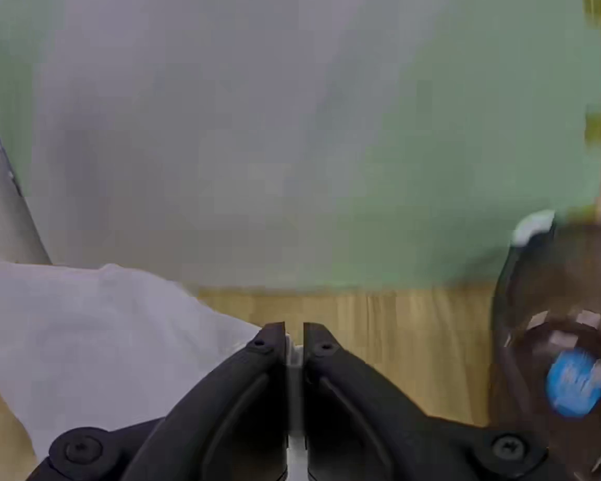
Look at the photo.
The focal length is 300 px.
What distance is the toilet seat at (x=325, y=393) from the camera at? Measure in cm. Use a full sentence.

The camera can't see the toilet seat from here.

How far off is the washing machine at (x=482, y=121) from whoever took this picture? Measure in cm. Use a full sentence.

The camera can't see the washing machine from here.

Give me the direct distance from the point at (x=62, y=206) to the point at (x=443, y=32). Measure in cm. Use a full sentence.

From the point at (x=62, y=206) to the point at (x=443, y=32) it is 72.6 cm.

